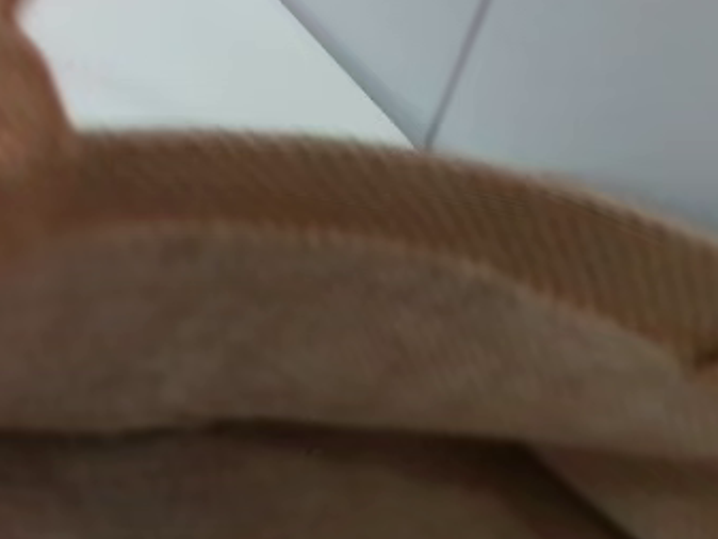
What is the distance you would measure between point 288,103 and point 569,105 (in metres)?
0.13

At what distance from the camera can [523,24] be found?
47.1 centimetres

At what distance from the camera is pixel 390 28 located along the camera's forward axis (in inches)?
21.03

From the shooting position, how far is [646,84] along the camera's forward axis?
430mm

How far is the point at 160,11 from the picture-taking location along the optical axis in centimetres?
56.1

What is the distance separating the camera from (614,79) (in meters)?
0.44

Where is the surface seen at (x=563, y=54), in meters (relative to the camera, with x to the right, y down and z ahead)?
(0.071, -0.075, 0.458)

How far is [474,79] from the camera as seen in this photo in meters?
0.50

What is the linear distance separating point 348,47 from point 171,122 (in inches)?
3.83

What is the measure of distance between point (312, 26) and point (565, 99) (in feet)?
0.52

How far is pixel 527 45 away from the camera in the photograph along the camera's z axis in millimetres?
471

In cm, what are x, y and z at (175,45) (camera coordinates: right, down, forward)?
(-7.8, -9.5, 54.4)

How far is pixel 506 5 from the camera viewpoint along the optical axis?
0.48 m

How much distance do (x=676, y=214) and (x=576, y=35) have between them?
71mm

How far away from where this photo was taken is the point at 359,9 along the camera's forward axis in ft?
1.80

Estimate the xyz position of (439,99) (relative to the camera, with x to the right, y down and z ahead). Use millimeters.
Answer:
(32, -68, 518)
